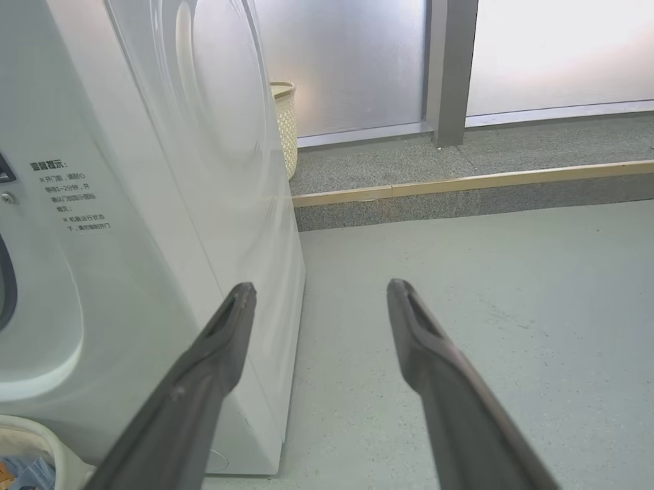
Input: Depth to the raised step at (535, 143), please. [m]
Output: 1.034 metres
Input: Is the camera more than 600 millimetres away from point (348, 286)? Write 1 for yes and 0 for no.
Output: 1
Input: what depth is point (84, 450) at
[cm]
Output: 40.9 centimetres
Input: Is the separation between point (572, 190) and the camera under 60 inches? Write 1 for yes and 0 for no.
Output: 1
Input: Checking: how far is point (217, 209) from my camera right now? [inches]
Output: 12.7 inches
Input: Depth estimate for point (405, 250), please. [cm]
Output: 88.4 centimetres
